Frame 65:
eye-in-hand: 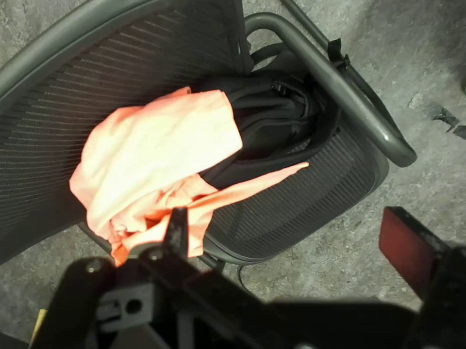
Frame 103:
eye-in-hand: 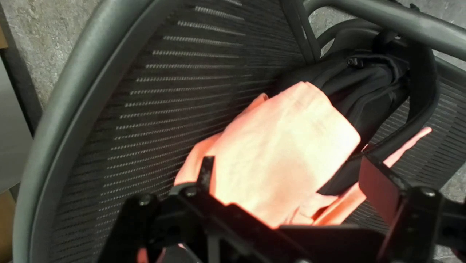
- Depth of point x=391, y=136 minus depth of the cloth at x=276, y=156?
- Seen from the camera, point x=391, y=136 lies further off than the cloth at x=276, y=156 by about 9.0 cm.
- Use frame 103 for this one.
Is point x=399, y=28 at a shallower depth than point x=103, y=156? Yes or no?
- No.
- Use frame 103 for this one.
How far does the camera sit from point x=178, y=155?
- Looking through the camera, point x=178, y=155 is about 25.6 cm away.
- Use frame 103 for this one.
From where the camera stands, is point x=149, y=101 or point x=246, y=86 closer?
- Comparing how far point x=149, y=101 and point x=246, y=86 are from the camera, the nearer is point x=149, y=101.
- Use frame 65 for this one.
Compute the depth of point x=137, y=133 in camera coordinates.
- Relative to the camera, point x=137, y=133 sits at a depth of 37.3 cm.
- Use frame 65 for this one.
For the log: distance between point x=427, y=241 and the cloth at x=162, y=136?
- Between point x=427, y=241 and the cloth at x=162, y=136, the distance is 28.7 cm.
